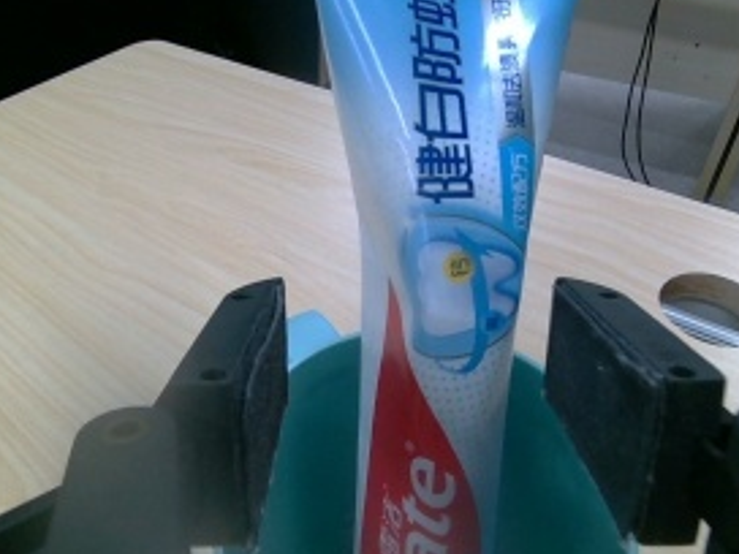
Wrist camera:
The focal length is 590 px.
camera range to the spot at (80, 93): 50.9 cm
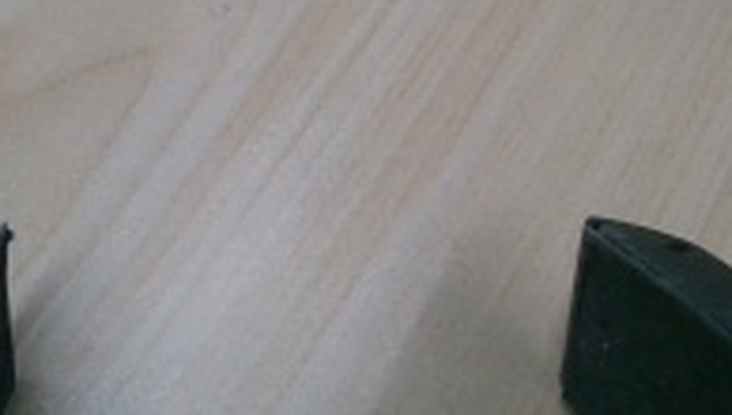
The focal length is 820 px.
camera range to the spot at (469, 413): 11.1 cm
